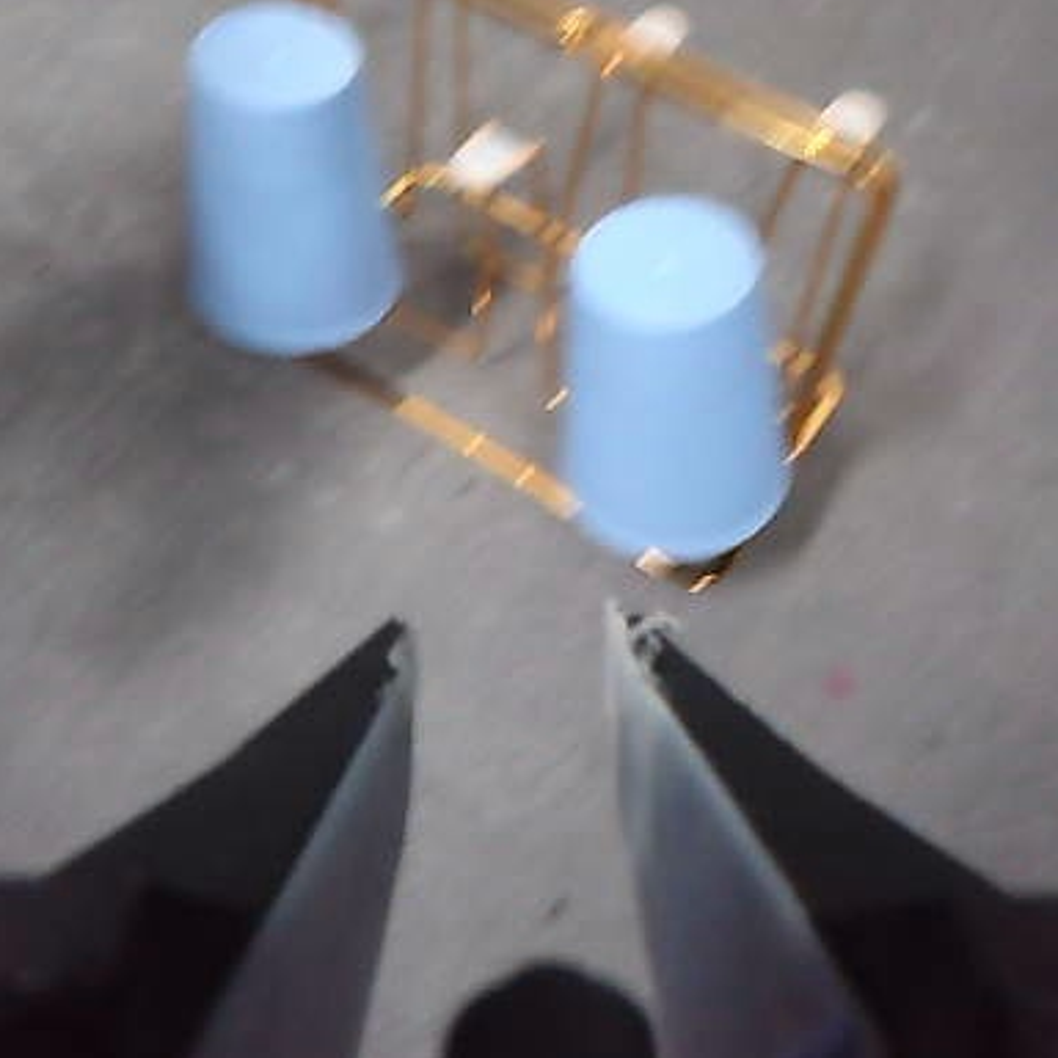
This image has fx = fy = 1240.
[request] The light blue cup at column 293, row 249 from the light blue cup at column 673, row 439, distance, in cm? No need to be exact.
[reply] 15
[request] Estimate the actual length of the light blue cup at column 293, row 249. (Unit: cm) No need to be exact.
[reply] 12
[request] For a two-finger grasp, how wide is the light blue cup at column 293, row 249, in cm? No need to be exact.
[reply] 7
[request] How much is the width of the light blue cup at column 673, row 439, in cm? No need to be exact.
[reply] 7
